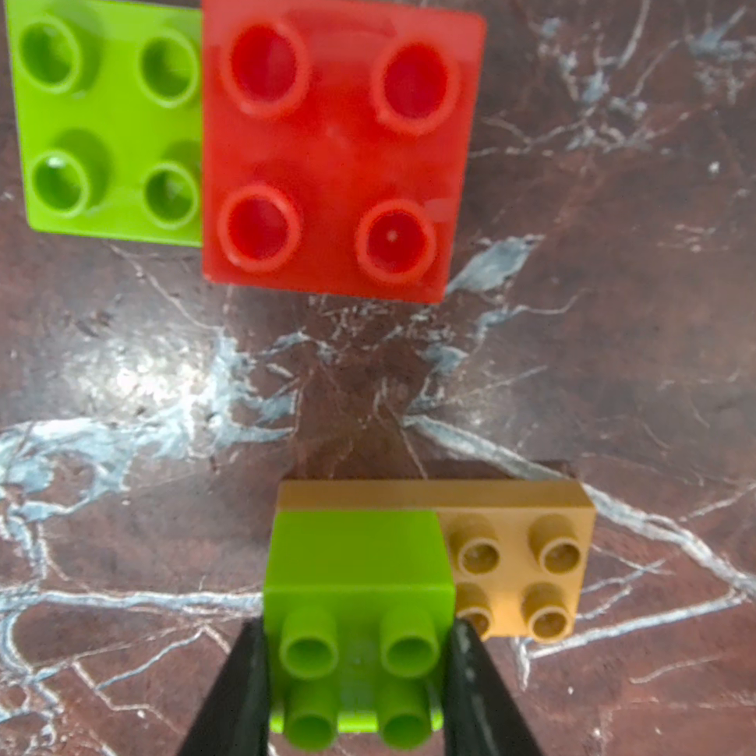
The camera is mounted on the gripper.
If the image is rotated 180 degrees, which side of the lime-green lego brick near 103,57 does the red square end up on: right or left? left
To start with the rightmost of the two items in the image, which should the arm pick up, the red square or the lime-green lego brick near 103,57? the red square
